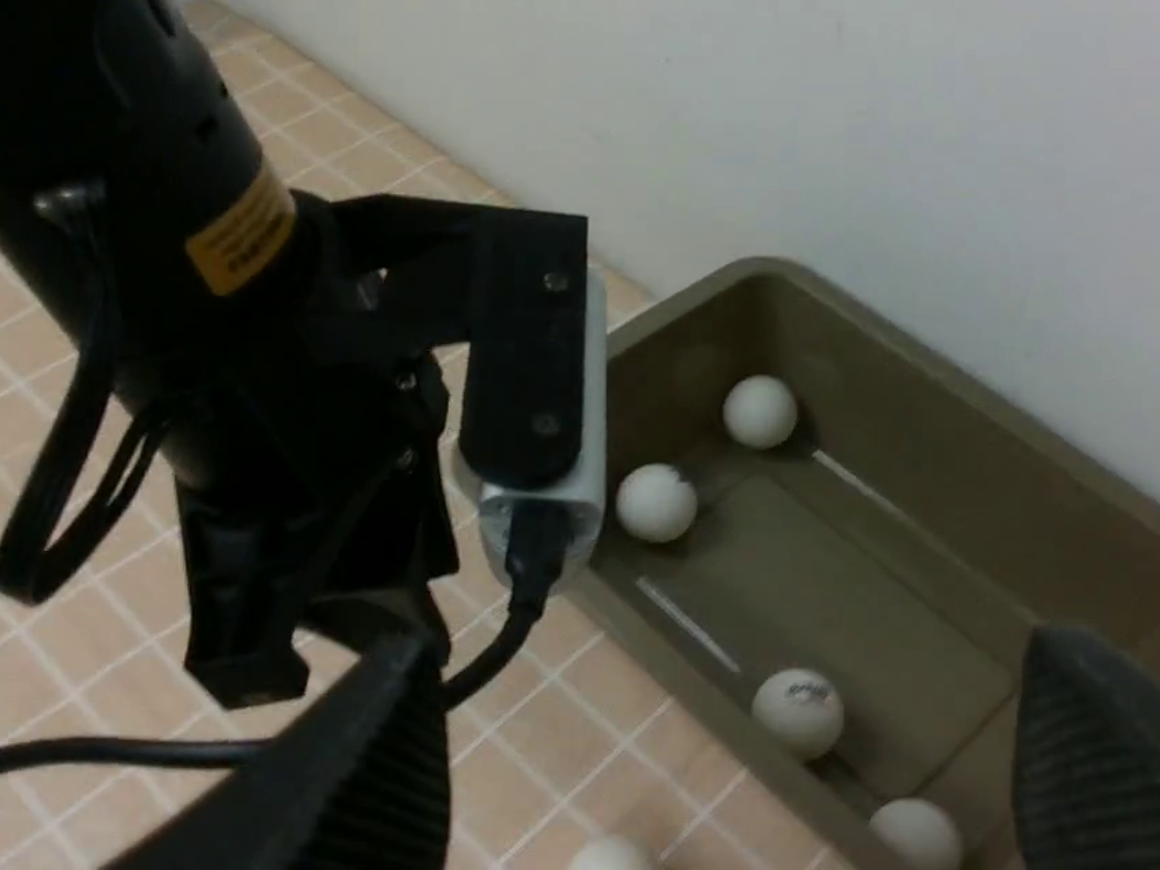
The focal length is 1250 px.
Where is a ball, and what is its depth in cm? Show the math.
Position in the image: (800, 709)
Edges: (768, 677), (835, 740)
Size in the image = sqrt((835 - 768)**2 + (740 - 677)**2) = 92 px
True size ~ 3.9 cm
Distance from the camera = focal length * true size / size in the image = 1250 * 3.9 / 92 = 53.0 cm
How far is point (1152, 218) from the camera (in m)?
0.497
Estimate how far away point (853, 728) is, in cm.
57.7
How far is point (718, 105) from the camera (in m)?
0.636
